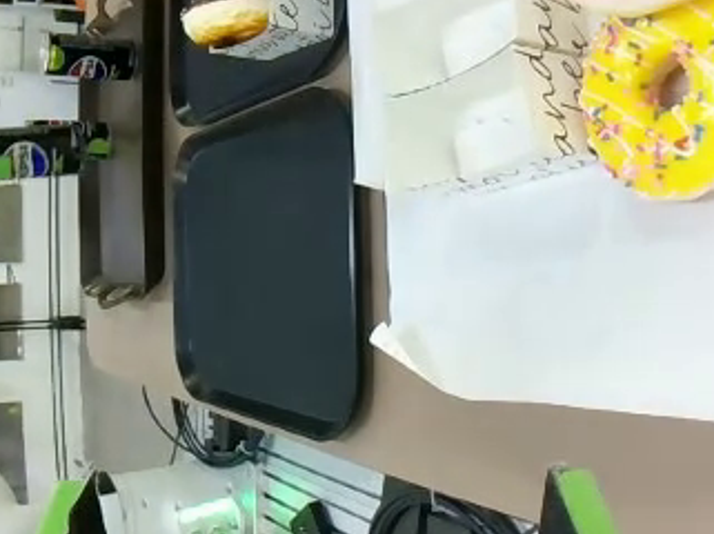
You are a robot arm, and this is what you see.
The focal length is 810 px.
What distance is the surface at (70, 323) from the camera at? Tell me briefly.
Approximately 395.3 cm.
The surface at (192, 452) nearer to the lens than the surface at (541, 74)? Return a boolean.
false
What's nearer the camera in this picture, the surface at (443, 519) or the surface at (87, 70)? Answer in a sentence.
The surface at (443, 519) is in front.
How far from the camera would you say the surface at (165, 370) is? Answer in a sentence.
The camera is 87.8 cm from the surface at (165, 370).
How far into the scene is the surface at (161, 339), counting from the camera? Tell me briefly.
Roughly 89.4 cm from the viewpoint.
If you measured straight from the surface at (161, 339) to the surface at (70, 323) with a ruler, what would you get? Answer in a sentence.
They're about 331.1 cm apart.
